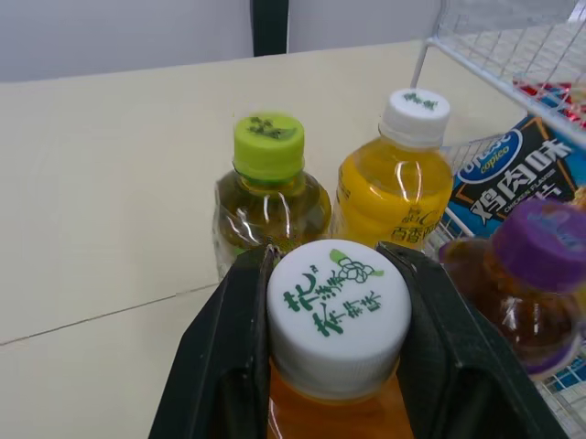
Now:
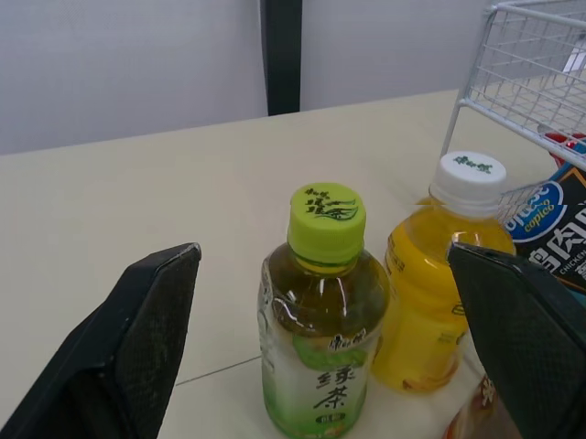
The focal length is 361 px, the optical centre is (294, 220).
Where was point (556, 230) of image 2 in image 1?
[506, 172]
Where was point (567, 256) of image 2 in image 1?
[512, 196]
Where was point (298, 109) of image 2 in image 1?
[284, 50]
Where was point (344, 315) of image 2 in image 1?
[287, 232]
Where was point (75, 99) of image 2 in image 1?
[48, 30]
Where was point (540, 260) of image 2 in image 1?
[489, 199]
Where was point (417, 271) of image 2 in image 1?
[361, 198]
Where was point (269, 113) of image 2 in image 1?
[255, 54]
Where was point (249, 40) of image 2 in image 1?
out of view
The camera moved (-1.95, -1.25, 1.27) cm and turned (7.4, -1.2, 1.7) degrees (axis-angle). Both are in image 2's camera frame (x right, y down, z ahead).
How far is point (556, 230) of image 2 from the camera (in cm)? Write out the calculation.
Same point in image 1: (506, 172)
Lens distortion: small
Without the rotation = (506, 172) rotated by (-7.4, 1.2, -1.7) degrees = (513, 212)
Disparity in x = 513 - 556 = -43 px
Pixels from centre = 513 - 294 = 219 px
Depth = (focal length * move right - pixels from centre * move ahead) / disparity = (361 * (-1.95) - 219 * 1.27) / (-43) = (-703.95 - 278.13) / (-43) = -982.08 / (-43) = 22.8 cm
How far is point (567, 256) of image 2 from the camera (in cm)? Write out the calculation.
Same point in image 1: (512, 196)
Lens distortion: small
Without the rotation = (512, 196) rotated by (-7.4, 1.2, -1.7) degrees = (522, 236)
Disparity in x = 522 - 567 = -45 px
Pixels from centre = 522 - 294 = 228 px
Depth = (focal length * move right - pixels from centre * move ahead) / disparity = (361 * (-1.95) - 228 * 1.27) / (-45) = (-703.95 - 289.56) / (-45) = -993.51 / (-45) = 22.1 cm
